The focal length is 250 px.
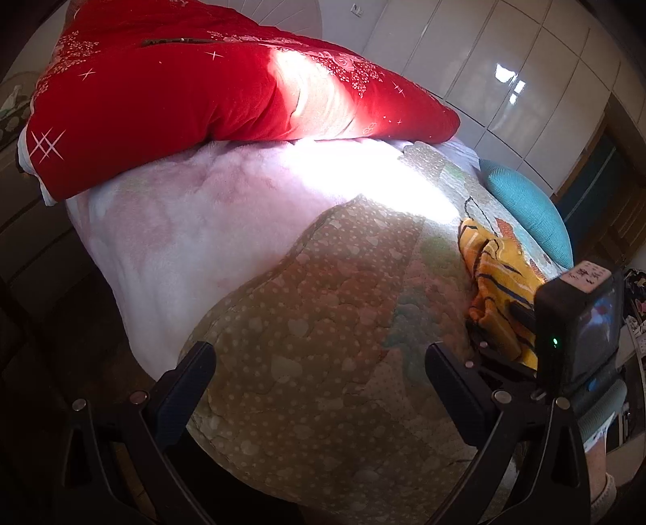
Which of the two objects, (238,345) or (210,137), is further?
(210,137)

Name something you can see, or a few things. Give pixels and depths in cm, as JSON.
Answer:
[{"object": "thick red duvet", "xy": [161, 89], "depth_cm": 13.8}, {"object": "bedspread", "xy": [307, 322], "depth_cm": 15.5}, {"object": "pale pink blanket", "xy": [181, 226], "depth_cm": 17.0}]

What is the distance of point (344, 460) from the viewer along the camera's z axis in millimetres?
128

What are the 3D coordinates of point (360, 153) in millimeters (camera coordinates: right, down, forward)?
(71, -204, 397)

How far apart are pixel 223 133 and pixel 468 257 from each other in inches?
13.55

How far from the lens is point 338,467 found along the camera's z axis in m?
0.127

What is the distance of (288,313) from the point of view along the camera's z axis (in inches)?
6.16

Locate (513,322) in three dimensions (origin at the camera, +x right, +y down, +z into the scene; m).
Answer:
(0.204, 0.055, 0.200)

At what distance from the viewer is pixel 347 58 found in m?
0.317

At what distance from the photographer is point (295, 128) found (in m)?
0.297

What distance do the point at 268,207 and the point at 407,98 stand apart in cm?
42.8

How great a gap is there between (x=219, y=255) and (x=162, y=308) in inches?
2.24

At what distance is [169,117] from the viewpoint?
6.45 inches

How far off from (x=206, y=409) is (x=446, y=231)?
350mm

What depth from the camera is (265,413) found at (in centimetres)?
13.2

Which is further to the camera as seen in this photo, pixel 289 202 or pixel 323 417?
pixel 289 202

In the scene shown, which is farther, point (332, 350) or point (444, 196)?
point (444, 196)

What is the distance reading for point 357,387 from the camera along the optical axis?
14.0 centimetres
